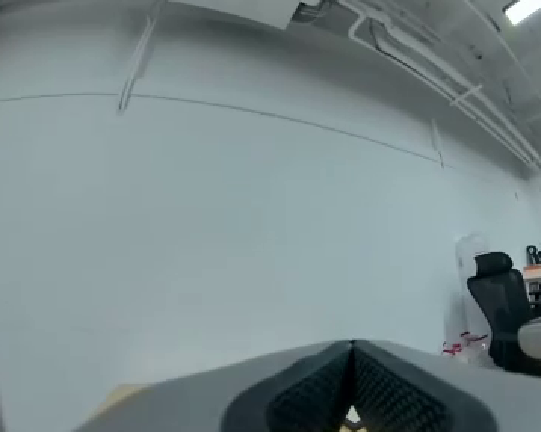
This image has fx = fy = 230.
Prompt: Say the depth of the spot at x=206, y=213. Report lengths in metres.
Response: About 1.03 m.

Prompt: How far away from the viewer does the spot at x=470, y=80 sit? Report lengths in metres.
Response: About 1.41 m.

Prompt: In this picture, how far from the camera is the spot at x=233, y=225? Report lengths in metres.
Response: About 1.04 m.

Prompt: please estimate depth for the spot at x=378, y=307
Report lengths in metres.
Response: About 1.08 m.

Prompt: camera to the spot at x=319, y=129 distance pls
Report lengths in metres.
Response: About 1.36 m.

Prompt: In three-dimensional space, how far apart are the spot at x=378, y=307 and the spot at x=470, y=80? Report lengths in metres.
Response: About 2.21 m.

